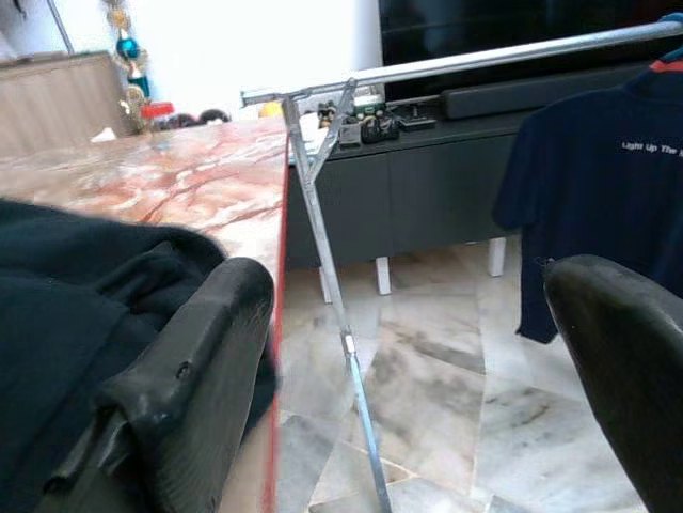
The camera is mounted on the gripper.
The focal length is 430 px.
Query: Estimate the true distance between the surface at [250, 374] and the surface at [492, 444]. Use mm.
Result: 1048 mm
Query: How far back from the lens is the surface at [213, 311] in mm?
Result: 74 mm
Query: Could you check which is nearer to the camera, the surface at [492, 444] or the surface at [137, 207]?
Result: The surface at [137, 207]
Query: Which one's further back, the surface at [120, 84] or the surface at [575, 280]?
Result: The surface at [120, 84]
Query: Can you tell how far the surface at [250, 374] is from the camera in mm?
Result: 89 mm
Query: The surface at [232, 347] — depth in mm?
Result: 75 mm
